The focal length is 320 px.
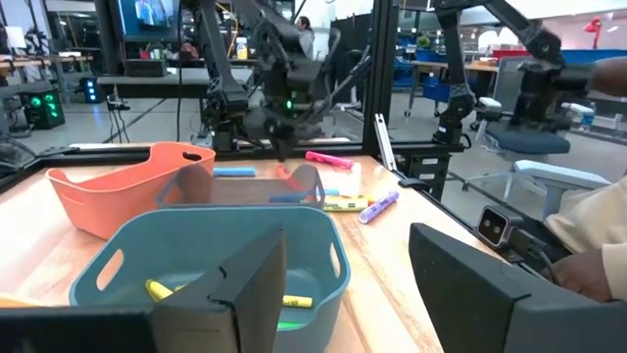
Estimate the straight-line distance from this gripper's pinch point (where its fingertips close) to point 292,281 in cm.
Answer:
25.7

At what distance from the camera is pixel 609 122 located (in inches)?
121.26

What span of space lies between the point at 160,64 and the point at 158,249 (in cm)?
90.2

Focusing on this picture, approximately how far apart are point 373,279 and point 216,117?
0.509 metres

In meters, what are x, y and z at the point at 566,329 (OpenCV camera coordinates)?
(0.037, 0.022, 0.047)

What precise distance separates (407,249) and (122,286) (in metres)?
0.325

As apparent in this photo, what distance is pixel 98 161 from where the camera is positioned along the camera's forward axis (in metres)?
0.678

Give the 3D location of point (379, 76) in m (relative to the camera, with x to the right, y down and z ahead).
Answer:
(0.150, -0.243, 0.749)

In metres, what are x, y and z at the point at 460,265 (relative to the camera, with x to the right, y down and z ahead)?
(0.034, 0.020, 0.075)

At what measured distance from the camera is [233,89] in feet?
2.244

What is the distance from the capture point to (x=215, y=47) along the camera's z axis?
2.191 feet

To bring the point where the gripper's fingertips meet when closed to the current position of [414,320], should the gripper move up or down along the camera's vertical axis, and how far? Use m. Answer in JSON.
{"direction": "down", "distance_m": 0.118}

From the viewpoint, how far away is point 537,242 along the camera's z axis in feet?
1.258

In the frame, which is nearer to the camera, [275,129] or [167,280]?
[167,280]

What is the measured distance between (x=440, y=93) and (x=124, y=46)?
461.1 centimetres

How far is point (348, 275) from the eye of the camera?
247mm

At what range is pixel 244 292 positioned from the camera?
6.4cm

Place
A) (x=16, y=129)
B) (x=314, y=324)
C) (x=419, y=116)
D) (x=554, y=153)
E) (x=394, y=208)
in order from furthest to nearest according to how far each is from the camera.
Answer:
(x=419, y=116), (x=16, y=129), (x=554, y=153), (x=394, y=208), (x=314, y=324)

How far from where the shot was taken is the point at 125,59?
1.019 m

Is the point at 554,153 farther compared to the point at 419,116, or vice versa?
the point at 419,116

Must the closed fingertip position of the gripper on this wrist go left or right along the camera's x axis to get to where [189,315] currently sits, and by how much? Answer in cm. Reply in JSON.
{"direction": "left", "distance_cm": 2.8}

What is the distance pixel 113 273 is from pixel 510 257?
454 mm

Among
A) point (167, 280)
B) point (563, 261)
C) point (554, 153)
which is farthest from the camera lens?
point (554, 153)

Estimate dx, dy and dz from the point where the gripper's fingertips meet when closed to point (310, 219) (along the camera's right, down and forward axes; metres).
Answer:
(-0.017, 0.023, 0.236)

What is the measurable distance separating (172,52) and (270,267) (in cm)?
126.7

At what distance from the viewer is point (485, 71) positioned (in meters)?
3.626

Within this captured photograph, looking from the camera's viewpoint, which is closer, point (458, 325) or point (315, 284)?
point (458, 325)
